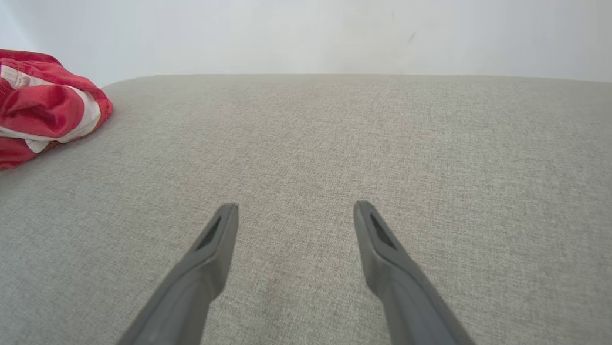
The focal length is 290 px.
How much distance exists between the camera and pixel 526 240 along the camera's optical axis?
14.2cm

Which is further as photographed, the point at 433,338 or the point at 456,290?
the point at 456,290

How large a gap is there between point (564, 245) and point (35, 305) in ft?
1.002

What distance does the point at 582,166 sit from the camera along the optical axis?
17.5 centimetres

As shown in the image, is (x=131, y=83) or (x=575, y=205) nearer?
(x=575, y=205)

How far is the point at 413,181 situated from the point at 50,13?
109.0 centimetres

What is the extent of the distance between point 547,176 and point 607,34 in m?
0.420

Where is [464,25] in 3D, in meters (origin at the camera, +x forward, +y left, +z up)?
(0.476, -0.254, 0.234)

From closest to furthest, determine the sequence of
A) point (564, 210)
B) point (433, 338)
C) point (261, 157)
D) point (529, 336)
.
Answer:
point (433, 338)
point (529, 336)
point (564, 210)
point (261, 157)

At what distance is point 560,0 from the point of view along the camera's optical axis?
41.0 centimetres

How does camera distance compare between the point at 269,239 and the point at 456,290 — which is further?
the point at 269,239

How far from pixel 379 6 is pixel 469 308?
51.7 cm

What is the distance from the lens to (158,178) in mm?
234

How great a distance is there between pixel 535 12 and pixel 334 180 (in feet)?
1.505

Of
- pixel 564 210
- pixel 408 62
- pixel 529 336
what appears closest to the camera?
pixel 529 336

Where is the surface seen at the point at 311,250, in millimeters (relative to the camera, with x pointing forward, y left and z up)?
(160, -3, -45)

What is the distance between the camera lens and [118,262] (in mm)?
177

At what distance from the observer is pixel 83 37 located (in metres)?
0.812

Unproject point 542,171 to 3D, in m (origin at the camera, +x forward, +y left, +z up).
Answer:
(0.177, -0.149, 0.001)

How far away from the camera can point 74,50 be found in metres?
0.855

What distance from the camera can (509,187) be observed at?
17.1cm

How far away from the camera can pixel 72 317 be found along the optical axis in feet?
0.509

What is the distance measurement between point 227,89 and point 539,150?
1.083 ft
